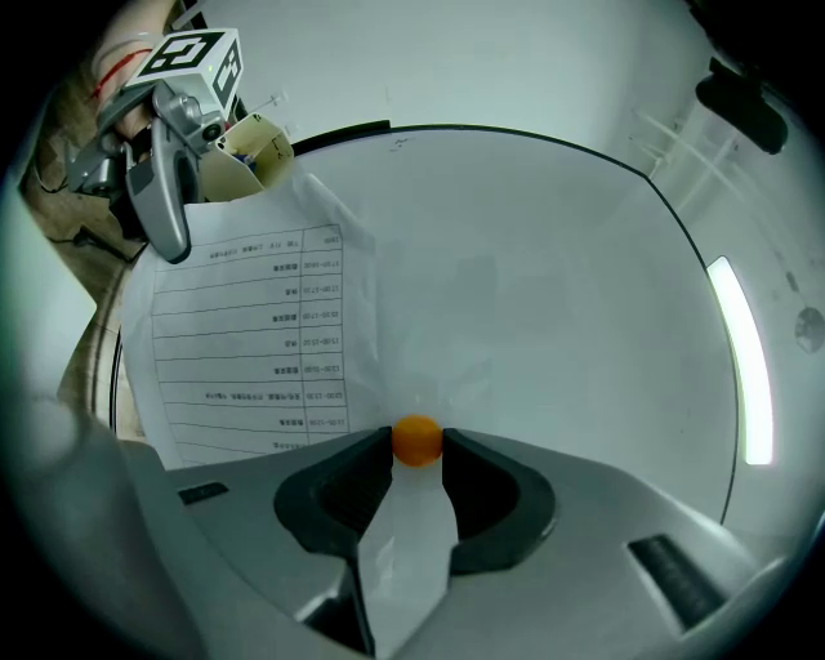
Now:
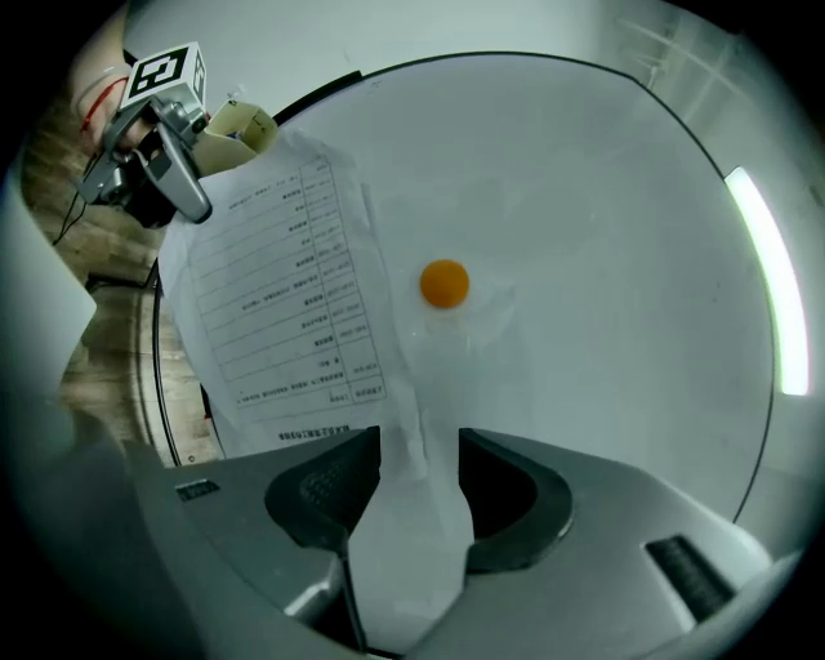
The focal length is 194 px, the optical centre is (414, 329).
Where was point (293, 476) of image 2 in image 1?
on the gripper
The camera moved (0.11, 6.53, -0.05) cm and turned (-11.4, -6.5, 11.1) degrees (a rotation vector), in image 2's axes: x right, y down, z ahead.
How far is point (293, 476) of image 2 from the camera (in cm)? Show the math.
In image 1: it moves with the camera, so can't triangulate
Depth ≈ 4.7 cm
